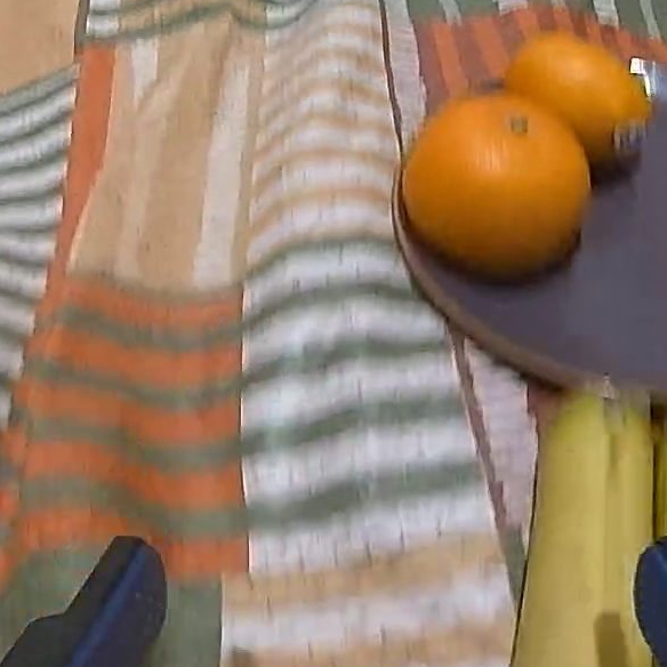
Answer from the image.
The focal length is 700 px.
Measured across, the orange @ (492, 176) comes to 64 mm.
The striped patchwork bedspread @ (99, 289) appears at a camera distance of 245 mm.
